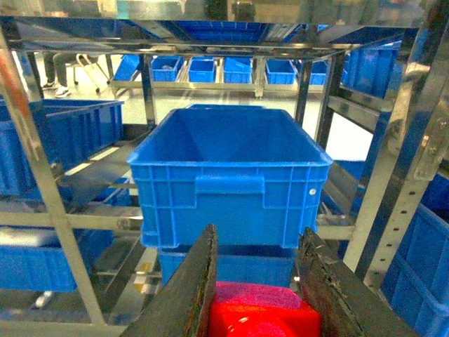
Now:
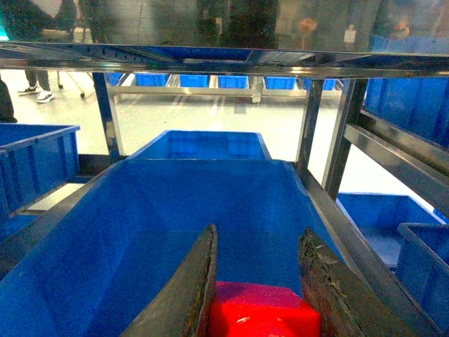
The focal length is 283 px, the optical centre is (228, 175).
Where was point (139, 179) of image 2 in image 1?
[184, 122]
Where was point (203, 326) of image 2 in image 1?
on the gripper
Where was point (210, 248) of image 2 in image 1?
on the gripper
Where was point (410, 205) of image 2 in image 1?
hidden
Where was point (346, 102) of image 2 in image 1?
[331, 79]
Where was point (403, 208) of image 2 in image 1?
hidden
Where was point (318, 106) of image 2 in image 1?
[310, 83]
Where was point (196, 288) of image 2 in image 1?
on the gripper
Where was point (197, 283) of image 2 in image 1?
on the gripper
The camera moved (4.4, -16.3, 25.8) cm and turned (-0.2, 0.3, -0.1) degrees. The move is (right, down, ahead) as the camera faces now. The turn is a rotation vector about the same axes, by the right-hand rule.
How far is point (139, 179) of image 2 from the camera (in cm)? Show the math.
Same point in image 1: (184, 122)
Lens distortion: small
With the camera's turn undone = (184, 122) rotated by (0.2, -0.3, 0.1) degrees = (183, 121)
Parallax in y = 121 - 179 = -58 px
Pixels from centre = 121 - 175 = -54 px
Depth = (focal length · move down - pixels from centre · move ahead) / parallax = (283 · (-16.3) - (-54) · 25.8) / (-58) = (-4612.9 - (-1393.2)) / (-58) = -3219.7 / (-58) = 55.5 cm
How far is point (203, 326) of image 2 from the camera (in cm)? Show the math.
Same point in image 1: it moves with the camera, so can't triangulate
Depth ≈ 7.6 cm
